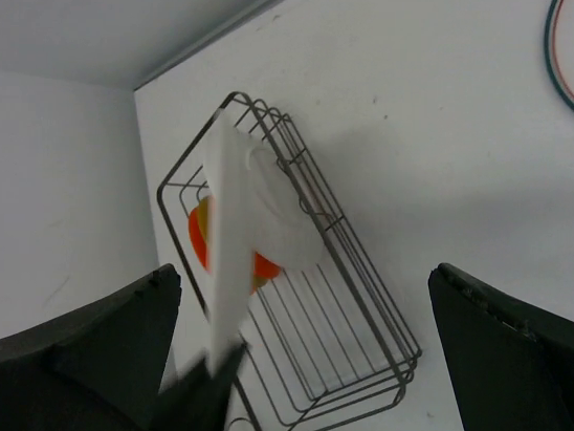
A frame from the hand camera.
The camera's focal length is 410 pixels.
Operator: For this image, determine the depth of the spot at pixel column 459, row 331.
1: 2.2 inches
2: 20.0 inches
3: 9.6 inches
4: 4.6 inches
Robot: 4
Operator: Find which of the spot at pixel column 31, row 189 and the spot at pixel column 501, row 389 lies farther from the camera.
1: the spot at pixel column 31, row 189
2: the spot at pixel column 501, row 389
Robot: 1
Operator: Estimate the camera's range to the spot at pixel column 70, row 255.
1: 33.1 inches
2: 72.2 inches
Robot: 1
Operator: Tell me the distance between the spot at pixel column 70, row 255 and the spot at pixel column 31, row 189.
1: 5.8 inches
2: 2.9 inches
Robot: 1
Operator: Is the spot at pixel column 80, row 260 more than 40 inches from where the picture was taken?
1: No
2: Yes
Robot: 1
